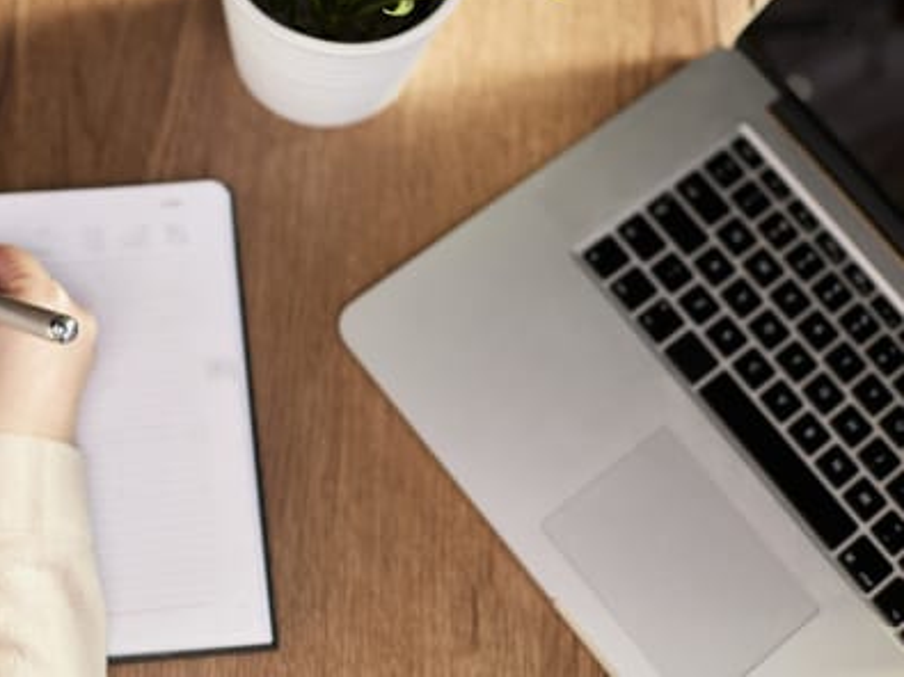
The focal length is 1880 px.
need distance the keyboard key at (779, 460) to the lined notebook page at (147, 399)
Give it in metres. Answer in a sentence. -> Taking depth into account, the keyboard key at (779, 460) and the lined notebook page at (147, 399) are 0.274 m apart.
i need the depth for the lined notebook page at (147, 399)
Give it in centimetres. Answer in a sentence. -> The depth of the lined notebook page at (147, 399) is 81.5 cm.
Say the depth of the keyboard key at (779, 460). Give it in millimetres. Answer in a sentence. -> In camera coordinates, the keyboard key at (779, 460) has a depth of 813 mm.
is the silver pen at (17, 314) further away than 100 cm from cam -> Nope.
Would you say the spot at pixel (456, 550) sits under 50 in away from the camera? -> Yep.
